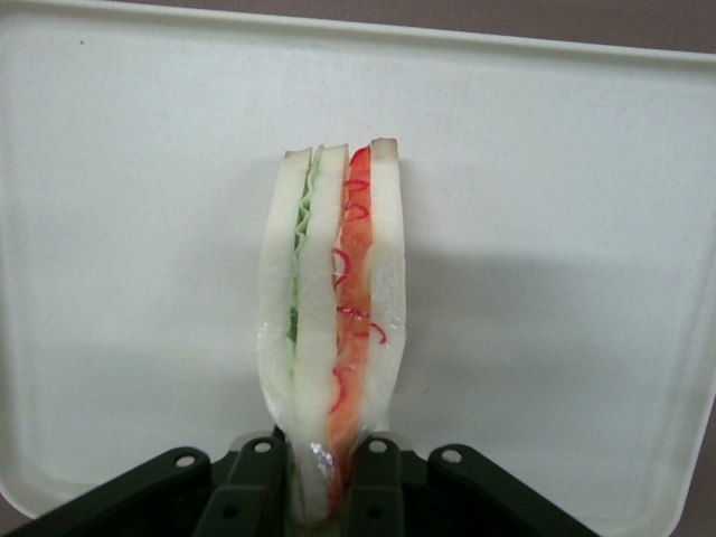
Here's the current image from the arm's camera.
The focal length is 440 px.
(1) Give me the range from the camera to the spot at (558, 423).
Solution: 238 mm
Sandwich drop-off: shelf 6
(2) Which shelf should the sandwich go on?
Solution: The sandwich should go on shelf 6.
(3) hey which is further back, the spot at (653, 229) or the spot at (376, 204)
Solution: the spot at (653, 229)
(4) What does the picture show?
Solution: A black gripper holds a wrapped sandwich with green and red-orange fillings over a pale tray.
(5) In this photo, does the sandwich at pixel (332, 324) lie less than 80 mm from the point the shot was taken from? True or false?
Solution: false
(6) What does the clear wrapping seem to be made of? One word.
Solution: Plastic
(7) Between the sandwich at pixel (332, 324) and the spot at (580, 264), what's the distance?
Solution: 148 mm
